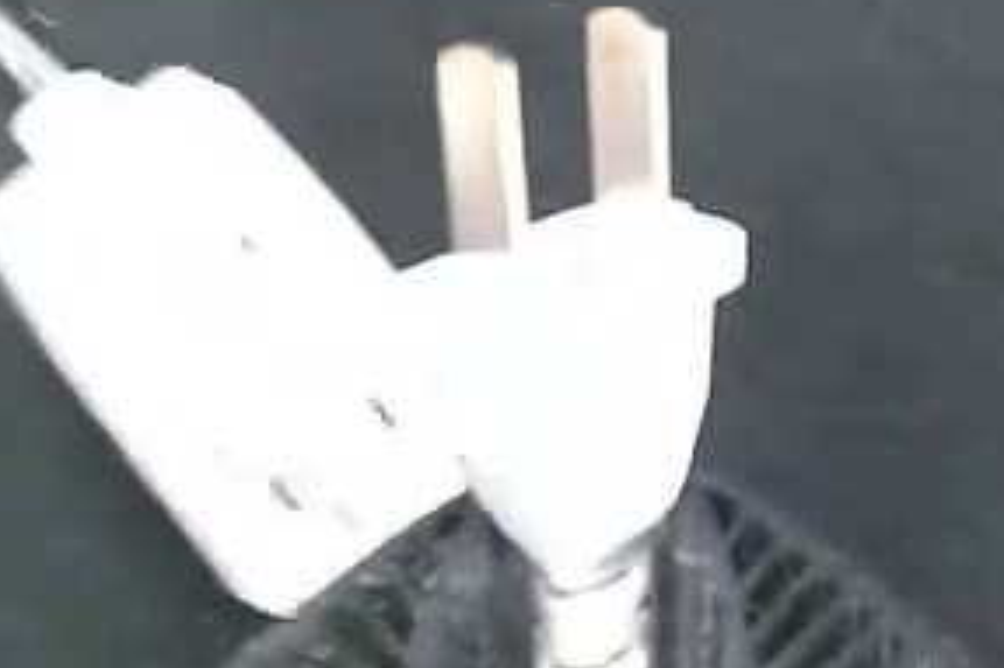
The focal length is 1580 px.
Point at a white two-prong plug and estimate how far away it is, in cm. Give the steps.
Position in the image: (564, 323)
Edges: (447, 417), (710, 346)
Span in the image = √((710 - 447)² + (417 - 346)²) = 272 px
True span ≈ 2.0 cm
Distance from the camera = focal length × true span / span in the image = 1580 × 2.0 / 272 = 11.6 cm
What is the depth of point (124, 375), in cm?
15.5
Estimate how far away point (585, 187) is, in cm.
17.7
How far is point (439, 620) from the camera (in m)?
0.109
